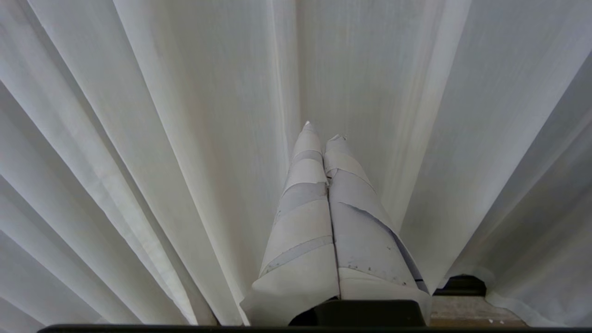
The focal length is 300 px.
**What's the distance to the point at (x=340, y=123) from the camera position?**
About 48.4 centimeters from the camera.

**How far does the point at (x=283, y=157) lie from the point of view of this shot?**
Close to 51.4 centimeters.

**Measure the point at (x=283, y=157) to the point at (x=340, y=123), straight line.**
About 11.1 centimeters apart.

